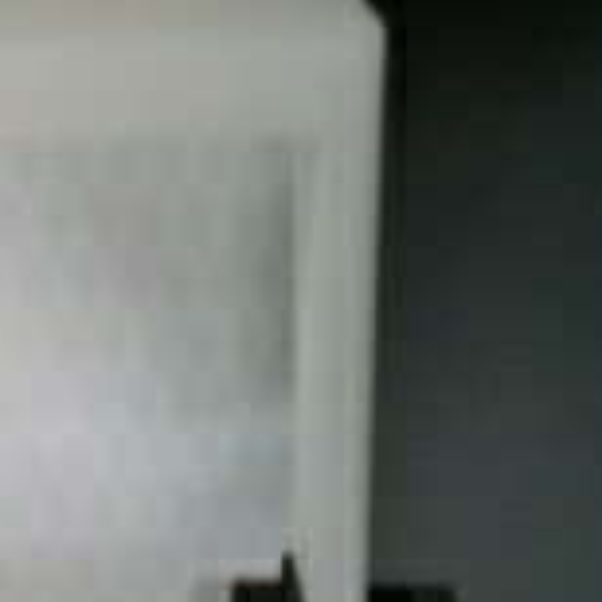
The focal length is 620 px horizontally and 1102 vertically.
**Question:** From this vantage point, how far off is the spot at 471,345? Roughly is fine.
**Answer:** 10 centimeters

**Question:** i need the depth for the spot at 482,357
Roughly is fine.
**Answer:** 10 centimeters

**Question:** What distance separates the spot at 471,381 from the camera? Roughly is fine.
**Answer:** 11 centimeters

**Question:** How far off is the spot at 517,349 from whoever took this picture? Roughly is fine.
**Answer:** 11 centimeters

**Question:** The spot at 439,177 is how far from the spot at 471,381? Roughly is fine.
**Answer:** 2 centimeters

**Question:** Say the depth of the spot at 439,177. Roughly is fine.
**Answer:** 10 centimeters

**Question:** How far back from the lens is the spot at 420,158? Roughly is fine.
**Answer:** 10 centimeters

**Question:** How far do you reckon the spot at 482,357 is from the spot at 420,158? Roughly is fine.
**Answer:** 2 centimeters

